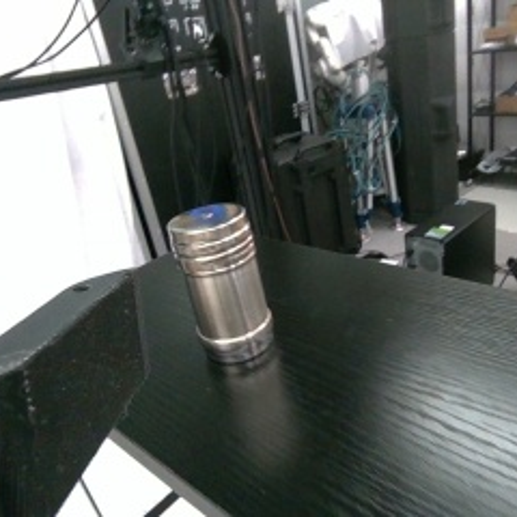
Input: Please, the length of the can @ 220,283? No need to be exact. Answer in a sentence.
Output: I'd put the can @ 220,283 at 9 centimeters.
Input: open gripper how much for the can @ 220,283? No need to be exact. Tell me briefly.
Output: Close to 4 centimeters.
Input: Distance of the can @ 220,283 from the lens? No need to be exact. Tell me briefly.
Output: About 24 centimeters.
